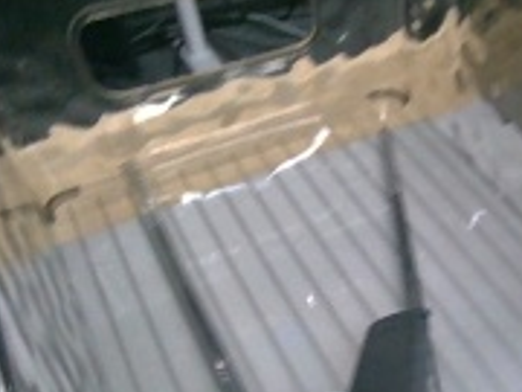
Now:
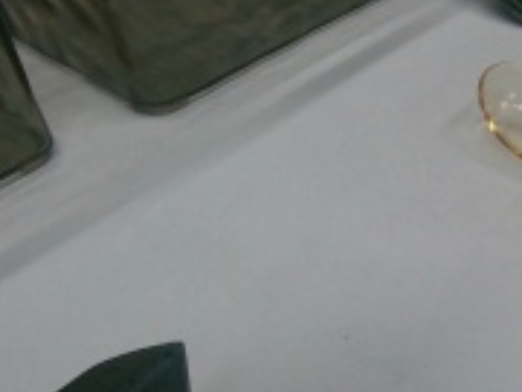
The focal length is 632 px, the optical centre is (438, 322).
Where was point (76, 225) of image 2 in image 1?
out of view
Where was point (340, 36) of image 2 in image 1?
out of view
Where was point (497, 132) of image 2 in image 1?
out of view
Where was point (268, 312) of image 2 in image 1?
out of view
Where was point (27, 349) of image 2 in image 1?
out of view
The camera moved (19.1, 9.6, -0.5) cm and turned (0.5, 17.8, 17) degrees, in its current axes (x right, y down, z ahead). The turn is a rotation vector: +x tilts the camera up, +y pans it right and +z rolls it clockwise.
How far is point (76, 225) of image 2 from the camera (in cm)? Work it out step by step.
In image 1: out of view, so can't triangulate
Estimated depth: about 17.3 cm
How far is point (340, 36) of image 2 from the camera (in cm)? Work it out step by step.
In image 1: out of view, so can't triangulate
Estimated depth: about 24.8 cm
